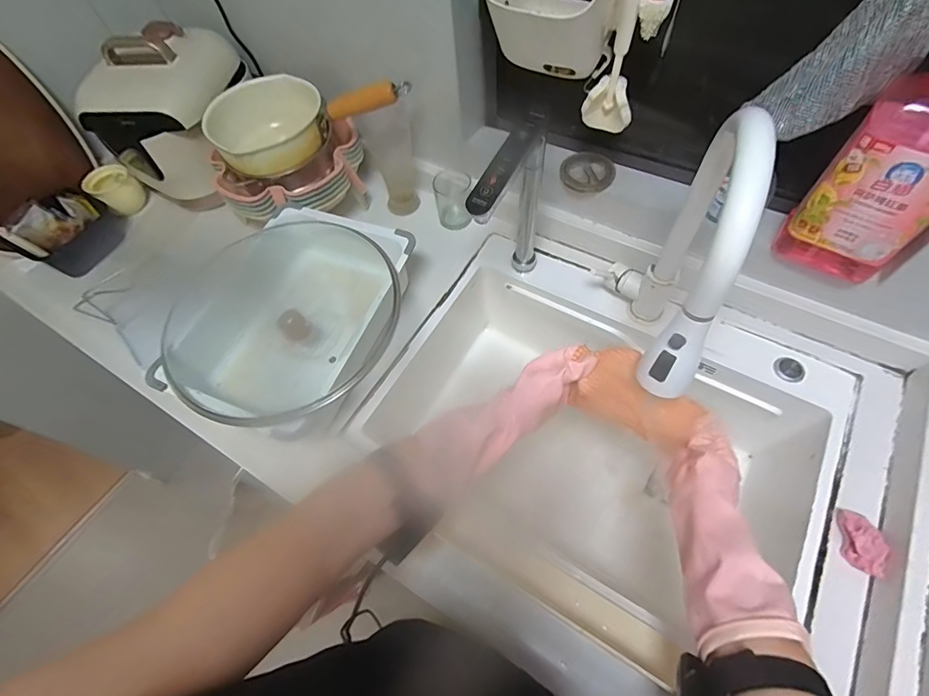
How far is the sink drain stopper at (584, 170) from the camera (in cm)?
68.9
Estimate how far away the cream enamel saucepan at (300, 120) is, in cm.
73.1
